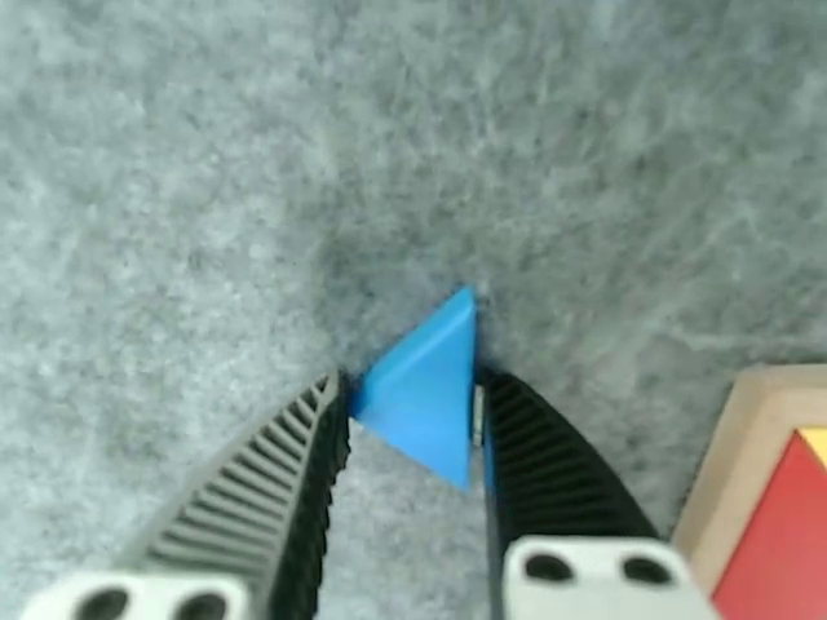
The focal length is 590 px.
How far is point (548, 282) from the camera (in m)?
0.106
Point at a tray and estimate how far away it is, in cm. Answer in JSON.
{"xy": [730, 464], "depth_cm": 12.2}
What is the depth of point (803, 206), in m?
0.100
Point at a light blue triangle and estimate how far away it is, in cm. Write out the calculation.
Pixel: (424, 388)
Edges: (358, 382), (473, 388)
Size in pixels = √((473 - 358)² + (388 - 382)²) = 115 px
Actual size ≈ 2.2 cm
Distance from the camera = focal length · actual size / size in pixels = 590 · 2.2 / 115 = 11.3 cm
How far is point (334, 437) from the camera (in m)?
0.105
